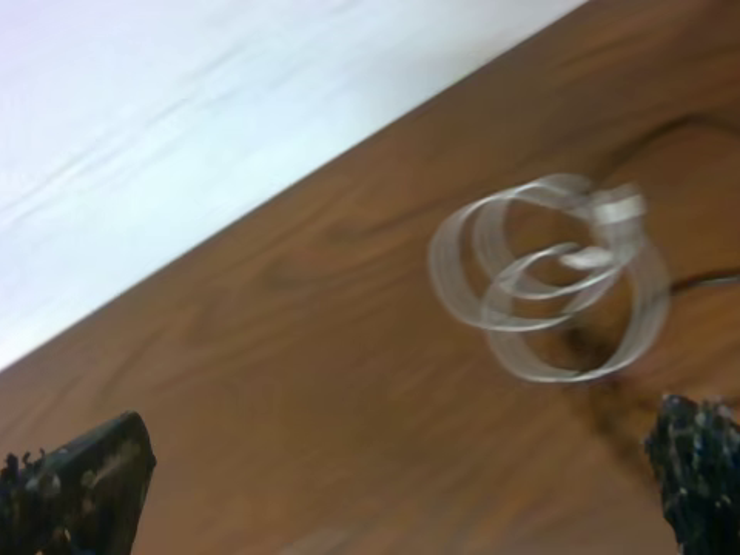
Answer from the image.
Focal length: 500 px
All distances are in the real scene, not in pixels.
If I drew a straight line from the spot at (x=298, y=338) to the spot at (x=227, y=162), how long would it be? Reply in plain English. Around 0.169 m.
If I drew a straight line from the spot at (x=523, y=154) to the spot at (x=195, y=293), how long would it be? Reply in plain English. Around 0.341 m.
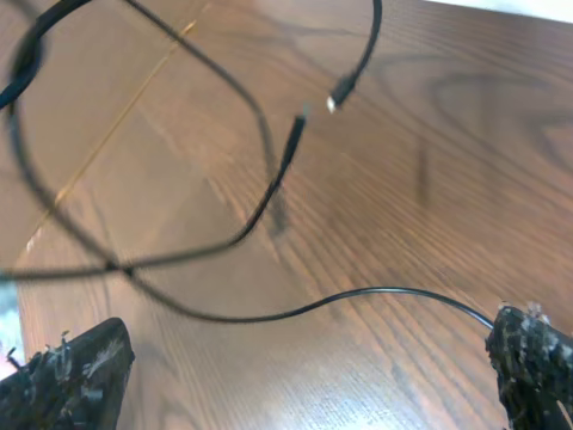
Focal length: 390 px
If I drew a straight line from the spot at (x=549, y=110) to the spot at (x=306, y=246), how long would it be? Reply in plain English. Around 0.259 m.
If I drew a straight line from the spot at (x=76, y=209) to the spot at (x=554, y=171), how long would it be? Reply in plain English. Around 0.808 m.
